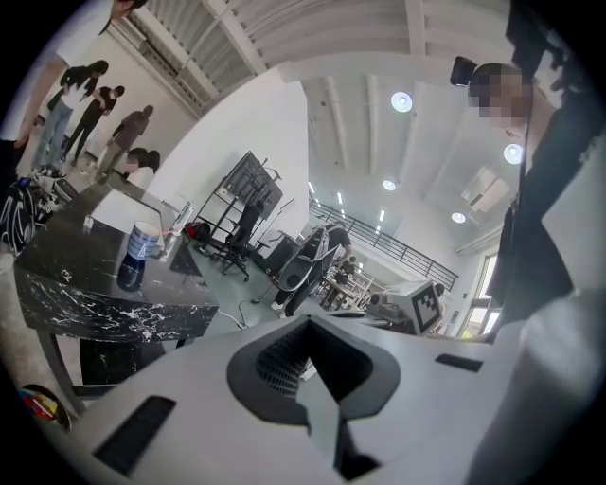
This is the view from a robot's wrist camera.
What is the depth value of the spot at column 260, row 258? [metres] Looks like 3.316 metres.
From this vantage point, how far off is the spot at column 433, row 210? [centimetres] Depth: 529.5 centimetres.
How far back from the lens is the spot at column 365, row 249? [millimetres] Roughly 5618 millimetres from the viewpoint.
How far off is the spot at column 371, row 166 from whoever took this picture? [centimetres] The camera is 587.0 centimetres from the spot at column 371, row 166.
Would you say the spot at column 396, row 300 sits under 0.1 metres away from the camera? no
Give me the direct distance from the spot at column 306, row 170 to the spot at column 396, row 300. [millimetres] approx 4070 millimetres
